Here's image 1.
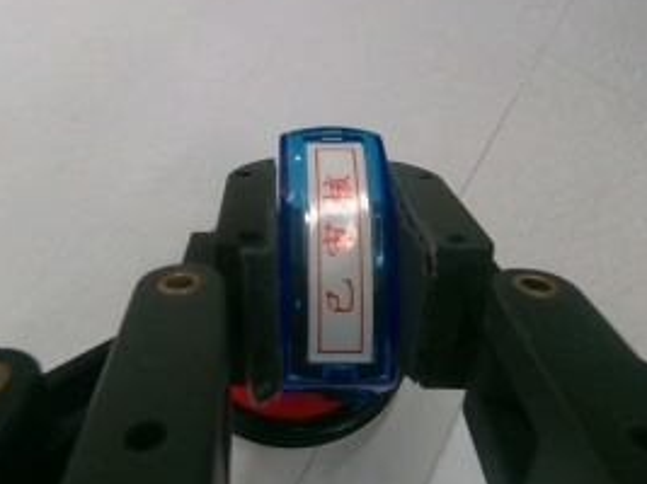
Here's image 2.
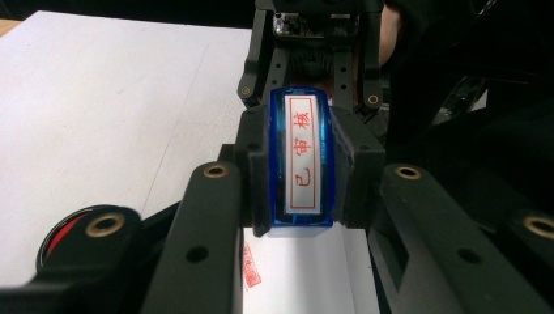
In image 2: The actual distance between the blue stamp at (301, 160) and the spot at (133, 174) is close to 0.229 metres.
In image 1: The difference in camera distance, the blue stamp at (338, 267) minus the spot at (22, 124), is -0.070 metres.
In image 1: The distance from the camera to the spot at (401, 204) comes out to 0.103 metres.
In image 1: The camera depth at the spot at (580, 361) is 0.066 metres.
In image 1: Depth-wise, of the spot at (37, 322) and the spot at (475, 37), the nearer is the spot at (37, 322).
